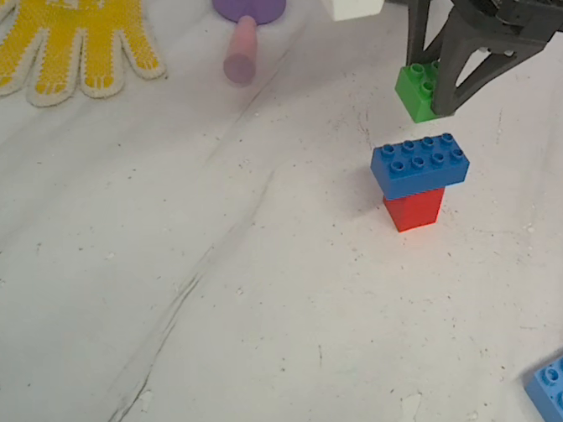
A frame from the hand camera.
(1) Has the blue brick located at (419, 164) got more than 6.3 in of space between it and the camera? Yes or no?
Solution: Yes
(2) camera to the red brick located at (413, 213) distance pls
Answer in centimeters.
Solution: That's 41.4 cm.
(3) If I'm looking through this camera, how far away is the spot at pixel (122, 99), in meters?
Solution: It's 0.510 m away.
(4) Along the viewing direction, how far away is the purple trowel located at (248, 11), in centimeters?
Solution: 59.1 cm from the camera.
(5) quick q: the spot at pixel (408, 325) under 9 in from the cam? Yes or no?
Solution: No
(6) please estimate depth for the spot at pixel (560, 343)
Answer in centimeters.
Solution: About 36.2 cm.
